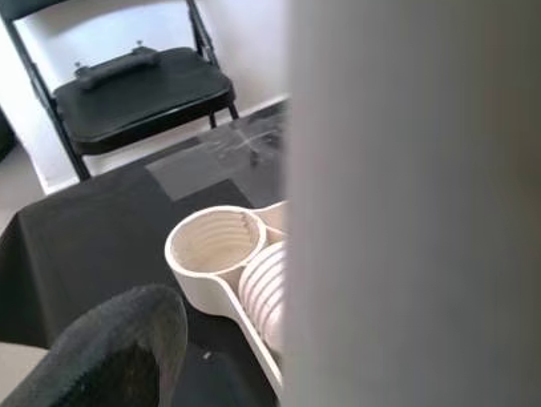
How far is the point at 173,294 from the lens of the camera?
0.313 ft

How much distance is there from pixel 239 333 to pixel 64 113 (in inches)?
42.94

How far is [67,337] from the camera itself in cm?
7.8

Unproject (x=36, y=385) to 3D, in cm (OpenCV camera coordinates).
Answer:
(-2.9, 2.3, 6.8)

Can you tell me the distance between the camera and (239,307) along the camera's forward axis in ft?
0.943

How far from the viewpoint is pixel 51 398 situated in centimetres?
6.5

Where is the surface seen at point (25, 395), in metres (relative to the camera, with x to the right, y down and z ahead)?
(-0.030, 0.023, 0.067)

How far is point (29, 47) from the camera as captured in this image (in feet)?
4.508

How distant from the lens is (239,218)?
1.188 feet

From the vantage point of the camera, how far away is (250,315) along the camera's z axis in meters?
0.284

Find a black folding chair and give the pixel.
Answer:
(128, 67)

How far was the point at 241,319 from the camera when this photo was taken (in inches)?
11.16
